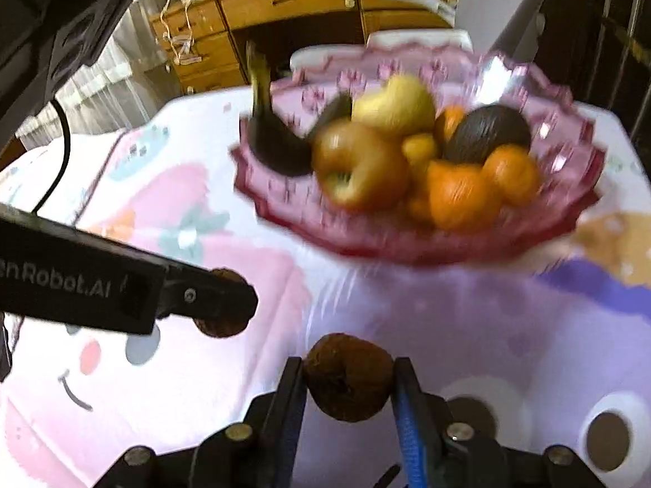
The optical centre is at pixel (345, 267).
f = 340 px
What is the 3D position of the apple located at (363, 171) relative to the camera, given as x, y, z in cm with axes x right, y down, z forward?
(0.9, -6.3, 19.7)
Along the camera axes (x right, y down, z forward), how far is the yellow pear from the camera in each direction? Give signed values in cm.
(4.1, -13.1, 24.1)
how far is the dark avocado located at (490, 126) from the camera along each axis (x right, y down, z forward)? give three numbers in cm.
(10.3, -10.9, 21.4)
